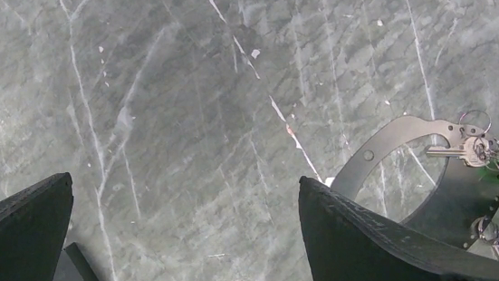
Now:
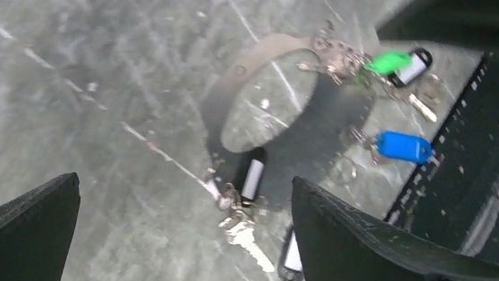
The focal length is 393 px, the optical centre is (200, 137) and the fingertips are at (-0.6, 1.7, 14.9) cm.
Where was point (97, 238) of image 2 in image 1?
[210, 191]
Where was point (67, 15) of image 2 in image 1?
out of view
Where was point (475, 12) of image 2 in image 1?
out of view
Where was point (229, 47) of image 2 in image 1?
[393, 65]
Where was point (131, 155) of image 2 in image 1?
[267, 129]
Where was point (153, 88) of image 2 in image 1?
[309, 76]
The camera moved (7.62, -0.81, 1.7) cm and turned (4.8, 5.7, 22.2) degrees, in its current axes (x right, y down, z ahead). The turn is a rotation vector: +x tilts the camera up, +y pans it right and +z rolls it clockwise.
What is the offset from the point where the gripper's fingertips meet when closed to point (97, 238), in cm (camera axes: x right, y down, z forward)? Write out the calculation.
In image 1: (210, 191)
Lens distortion: small
With the camera's turn undone = (210, 191) rotated by (-4.8, -5.7, -22.2) degrees = (198, 224)
Disparity in x = 198 − 97 = 101 px
Pixels from centre = 198 − 200 = -2 px
Depth = (focal length × move right − pixels from centre × move ahead) ÷ disparity = (393 × 7.62 − (-2) × 1.7) ÷ 101 = (2994.66 − (-3.4)) ÷ 101 = 2998.06 ÷ 101 = 29.7 cm
Right of the camera = (x − centre x) × depth ÷ focal length = (97 − 200) × 29.7 ÷ 393 = -7.8 cm
Down from the camera = (y − centre y) × depth ÷ focal length = (238 − 137) × 29.7 ÷ 393 = 7.6 cm
From the fingertips = (right, down, depth) − fingertips = (-7.8, 7.6, 29.7) − (-0.6, 1.7, 14.9) = (-7.2, 5.9, 14.8) cm
Would closing now pinch that exact spot? no
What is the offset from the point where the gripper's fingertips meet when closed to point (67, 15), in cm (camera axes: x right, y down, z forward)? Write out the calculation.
In image 1: out of view, so can't triangulate
Estimated depth ≈ 32.5 cm
Right of the camera = (x − centre x) × depth ÷ focal length = (67 − 200) × 32.5 ÷ 393 = -11.0 cm
Down from the camera = (y − centre y) × depth ÷ focal length = (15 − 137) × 32.5 ÷ 393 = -10.1 cm
From the fingertips = (right, down, depth) − fingertips = (-11.0, -10.1, 32.5) − (-0.6, 1.7, 14.9) = (-10.4, -11.8, 17.6) cm
Would closing now pinch that exact spot? no
